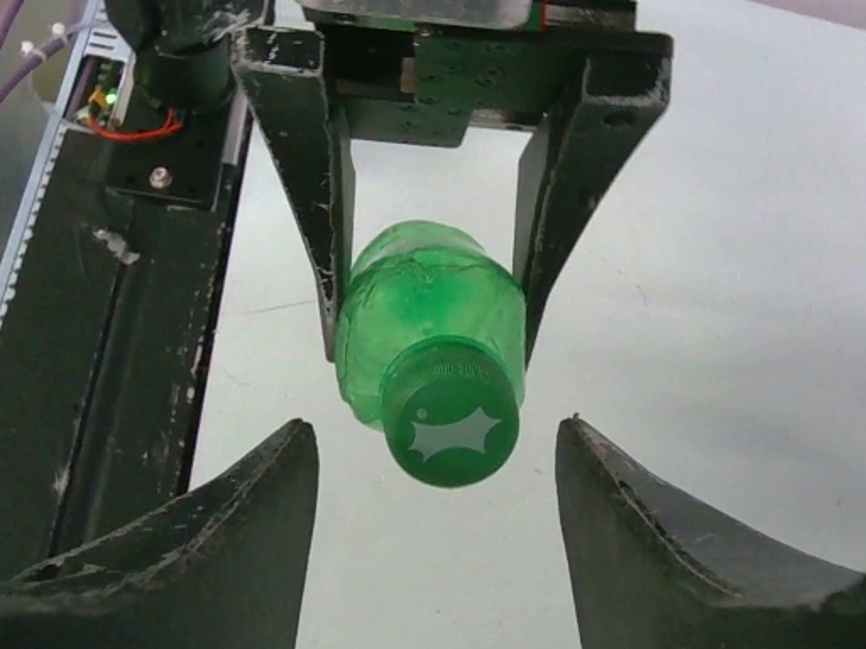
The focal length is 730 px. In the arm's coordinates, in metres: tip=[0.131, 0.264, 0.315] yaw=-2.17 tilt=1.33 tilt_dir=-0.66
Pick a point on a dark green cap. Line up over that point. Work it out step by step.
Dark green cap: pixel (454, 428)
Spot straight below the gripper: (418, 455)
Offset right in the picture ≈ 0.007 m
Offset up in the picture ≈ 0.006 m
Picture right, in the arm's axes = (cos(yaw), sin(yaw)) = (cos(-2.17), sin(-2.17)) = (-0.564, -0.826)
Picture up, in the arm's axes = (-sin(yaw), cos(yaw)) = (0.826, -0.564)
Move = offset right × picture right + offset up × picture up = 0.007 × (-0.564, -0.826) + 0.006 × (0.826, -0.564) = (0.001, -0.009) m
New position = tip + move = (0.131, 0.264) + (0.001, -0.009) = (0.132, 0.255) m
Distance to move = √(0.001² + (-0.009)²) = 0.009 m
Lined up before the move (within 0.02 m)? 0.009 < 0.02, so yes
